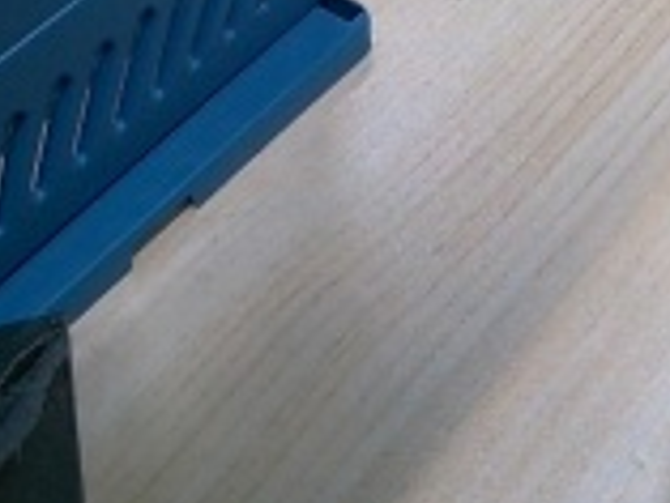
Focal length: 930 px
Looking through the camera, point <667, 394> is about 4.2 inches away.
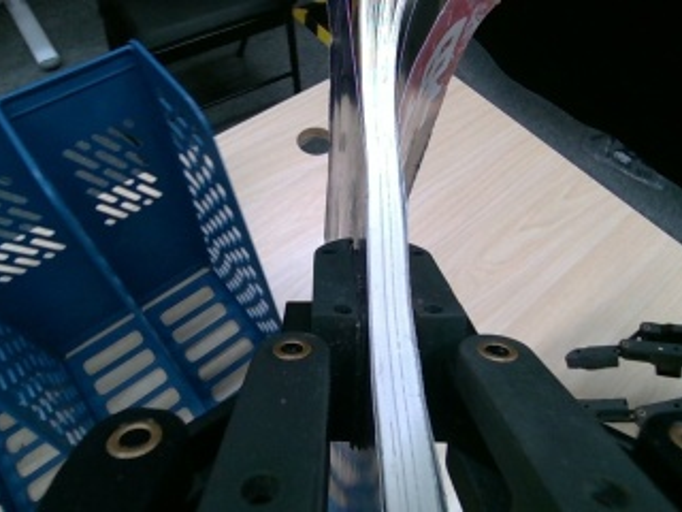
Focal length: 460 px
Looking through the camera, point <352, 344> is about 3.2 inches away.
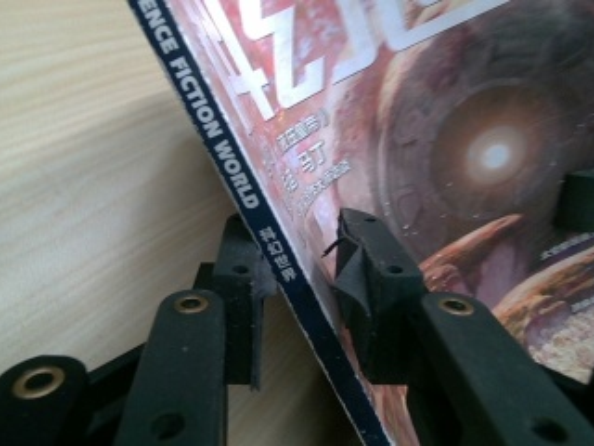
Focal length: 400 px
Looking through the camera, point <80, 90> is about 9.3 inches away.
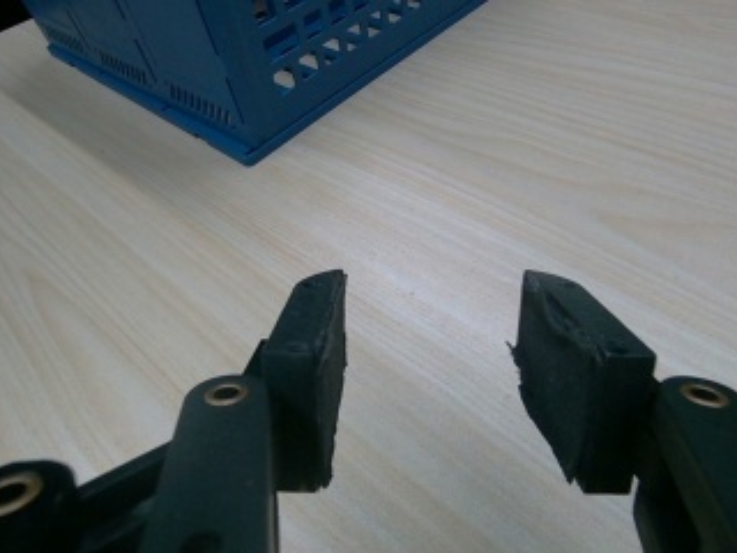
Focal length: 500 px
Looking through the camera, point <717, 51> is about 10.8 inches away.
